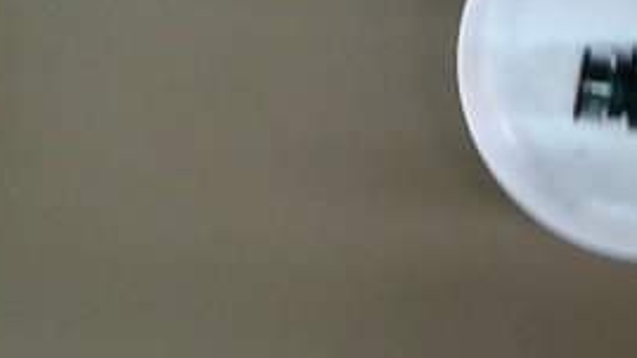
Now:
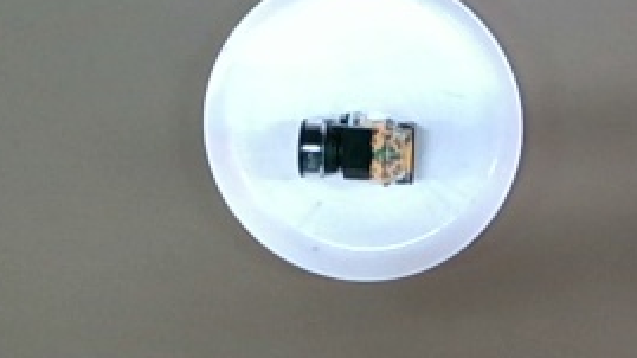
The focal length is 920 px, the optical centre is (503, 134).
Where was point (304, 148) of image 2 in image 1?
[586, 85]
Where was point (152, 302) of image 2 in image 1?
[365, 236]
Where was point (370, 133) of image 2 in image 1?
out of view
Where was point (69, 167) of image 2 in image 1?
[285, 65]
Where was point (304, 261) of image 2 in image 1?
[557, 220]
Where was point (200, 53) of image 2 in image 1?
out of view
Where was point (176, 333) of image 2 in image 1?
[388, 275]
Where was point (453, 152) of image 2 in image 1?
out of view
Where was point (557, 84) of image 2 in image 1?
out of view
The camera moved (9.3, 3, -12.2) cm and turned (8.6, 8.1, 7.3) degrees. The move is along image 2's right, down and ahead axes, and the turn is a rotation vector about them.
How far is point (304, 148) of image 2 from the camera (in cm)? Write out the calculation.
In image 1: (586, 85)
Lens distortion: small
With the camera's turn undone = (586, 85) rotated by (-8.6, -8.1, -7.3) degrees = (458, 221)
Parallax in x = 458 - 304 = 154 px
Pixels from centre = 458 - 503 = -45 px
Depth = (focal length × move right - pixels from centre × move ahead) / parallax = (920 × 9.3 - (-45) × (-12.2)) / 154 = (8556 - 549) / 154 = 8007 / 154 = 52.0 cm
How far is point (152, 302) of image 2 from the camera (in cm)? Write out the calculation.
In image 1: (365, 236)
Lens distortion: small
With the camera's turn undone = (365, 236) rotated by (-8.6, -8.1, -7.3) degrees = (246, 411)
Parallax in y = 411 - 302 = 109 px
Pixels from centre = 411 - 134 = 277 px
Depth = (focal length × move down - pixels from centre × move ahead) / parallax = (920 × 3 - 277 × (-12.2)) / 109 = (2760 - (-3379.4)) / 109 = 6139.4 / 109 = 56.3 cm
